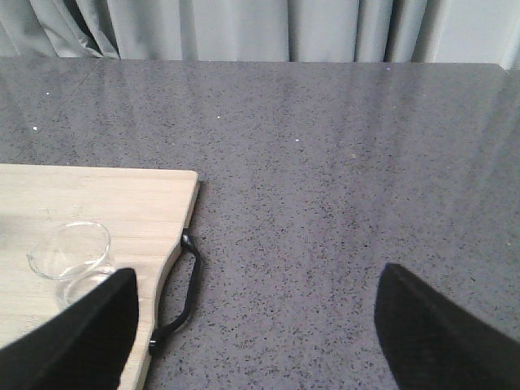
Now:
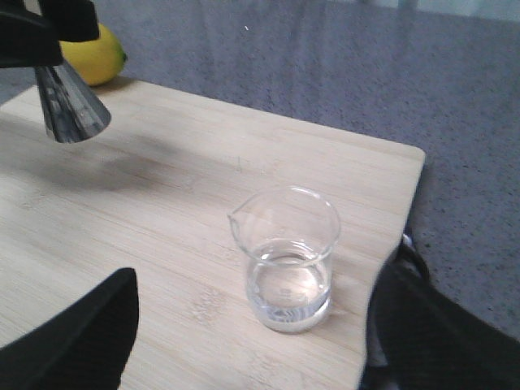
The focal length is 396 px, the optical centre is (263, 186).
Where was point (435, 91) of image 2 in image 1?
[210, 124]
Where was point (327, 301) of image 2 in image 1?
hidden
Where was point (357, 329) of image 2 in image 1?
[148, 306]
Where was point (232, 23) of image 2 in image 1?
[32, 90]
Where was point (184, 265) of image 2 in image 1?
[7, 305]
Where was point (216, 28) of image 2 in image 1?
[16, 97]
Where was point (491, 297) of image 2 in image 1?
[244, 259]
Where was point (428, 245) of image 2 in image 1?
[204, 238]
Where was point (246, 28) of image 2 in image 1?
[48, 94]
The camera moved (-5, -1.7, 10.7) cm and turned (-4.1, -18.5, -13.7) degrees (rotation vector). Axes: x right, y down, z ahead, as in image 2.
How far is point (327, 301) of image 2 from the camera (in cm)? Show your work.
Same point in image 1: hidden, so can't triangulate
Estimated depth ≈ 21.3 cm
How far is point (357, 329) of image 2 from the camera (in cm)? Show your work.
Same point in image 1: (148, 306)
Lens distortion: small
With the camera's turn undone = (148, 306) rotated by (4.1, 18.5, 13.7) degrees = (259, 257)
Disparity in x = 259 - 357 = -98 px
Pixels from centre = 259 - 263 = -4 px
Depth = (focal length * move right - pixels from centre * move ahead) / disparity = (396 * (-5) - (-4) * 10.7) / (-98) = (-1980 - (-42.8)) / (-98) = -1937.2 / (-98) = 19.8 cm
